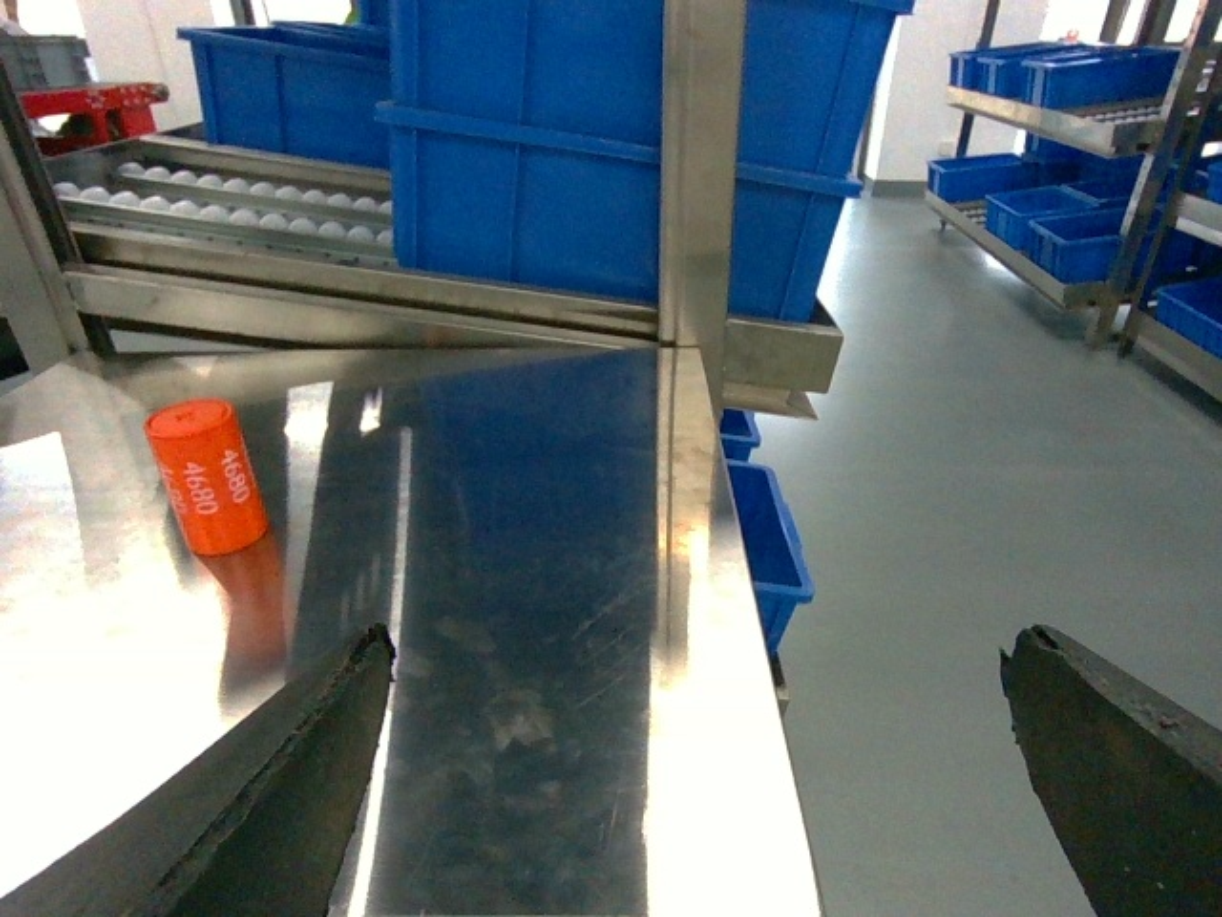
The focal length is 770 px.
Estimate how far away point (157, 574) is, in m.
0.440
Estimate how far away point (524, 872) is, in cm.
28.6
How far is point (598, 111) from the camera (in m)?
0.726
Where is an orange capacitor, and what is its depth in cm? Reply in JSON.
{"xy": [197, 440], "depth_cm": 42.1}
